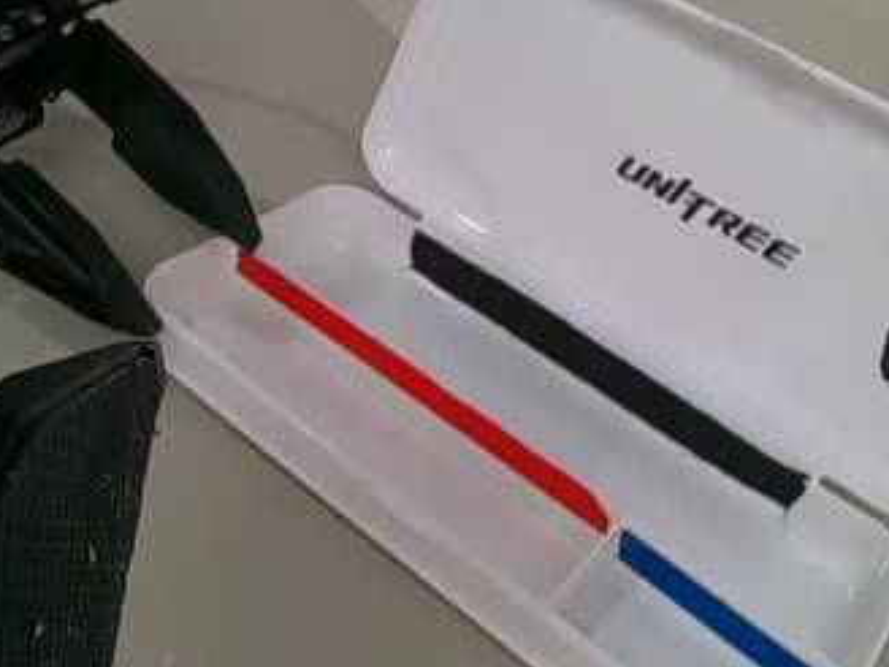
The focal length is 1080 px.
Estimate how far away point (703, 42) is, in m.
0.257
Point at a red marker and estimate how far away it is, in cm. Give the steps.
Position in the image: (462, 416)
Edge pixels: (240, 257), (608, 520)
Size in the image = sqrt((608 - 240)^2 + (520 - 257)^2) = 452 px
Actual size: about 11.9 cm
Distance from the camera = focal length * actual size / size in the image = 1080 * 11.9 / 452 = 28.4 cm
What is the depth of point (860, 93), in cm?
23.9
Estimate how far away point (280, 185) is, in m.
0.329
